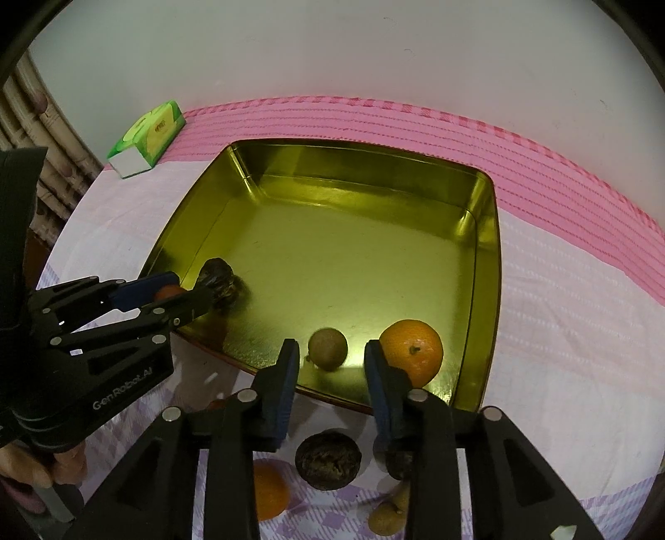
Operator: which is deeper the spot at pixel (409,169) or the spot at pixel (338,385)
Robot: Farther: the spot at pixel (409,169)
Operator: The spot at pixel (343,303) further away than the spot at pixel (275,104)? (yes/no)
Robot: No.
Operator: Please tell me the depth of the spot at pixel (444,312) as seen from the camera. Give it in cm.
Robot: That's 16.7 cm.
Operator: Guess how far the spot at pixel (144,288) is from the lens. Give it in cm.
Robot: It's 14.3 cm away.
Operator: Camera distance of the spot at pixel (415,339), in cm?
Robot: Looks like 12.9 cm.
